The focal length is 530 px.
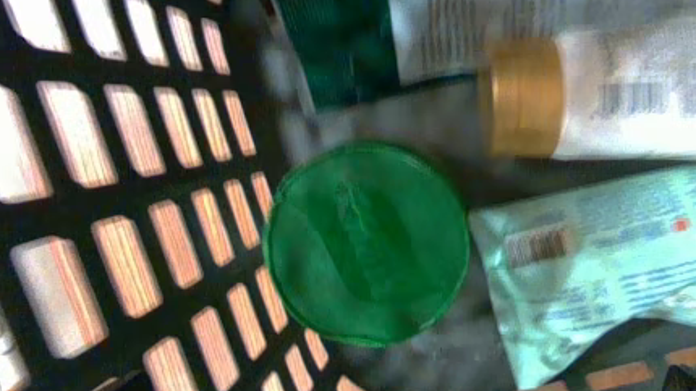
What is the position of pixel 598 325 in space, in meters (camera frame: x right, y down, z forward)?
(0.103, 0.054, 0.204)

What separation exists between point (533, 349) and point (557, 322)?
18mm

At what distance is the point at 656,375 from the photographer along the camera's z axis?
20.5 centimetres

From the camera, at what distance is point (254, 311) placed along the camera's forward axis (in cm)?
19.7

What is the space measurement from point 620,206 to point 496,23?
9.3 cm

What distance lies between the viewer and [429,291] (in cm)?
16.7

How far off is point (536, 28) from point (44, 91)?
0.172m

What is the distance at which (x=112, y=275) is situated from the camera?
140 mm

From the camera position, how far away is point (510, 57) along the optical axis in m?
0.189

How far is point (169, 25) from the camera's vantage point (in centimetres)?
19.7

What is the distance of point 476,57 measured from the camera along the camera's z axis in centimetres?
22.2

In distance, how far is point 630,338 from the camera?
0.700 ft

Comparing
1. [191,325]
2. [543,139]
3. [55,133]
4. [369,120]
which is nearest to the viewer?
[55,133]

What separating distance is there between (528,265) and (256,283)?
113mm

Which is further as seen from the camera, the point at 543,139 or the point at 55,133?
the point at 543,139

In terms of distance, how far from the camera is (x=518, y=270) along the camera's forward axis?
0.222 meters

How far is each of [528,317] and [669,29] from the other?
0.424 ft

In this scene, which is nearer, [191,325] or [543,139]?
[191,325]

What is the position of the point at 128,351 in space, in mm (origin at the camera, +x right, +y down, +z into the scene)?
(-55, 40, 138)

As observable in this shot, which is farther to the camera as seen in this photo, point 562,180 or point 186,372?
point 562,180

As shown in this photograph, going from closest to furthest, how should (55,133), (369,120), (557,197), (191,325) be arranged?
(55,133), (191,325), (557,197), (369,120)

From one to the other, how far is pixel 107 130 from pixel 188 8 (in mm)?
78

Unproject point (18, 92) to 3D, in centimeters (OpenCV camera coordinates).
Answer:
(-7.4, -2.3, 12.9)
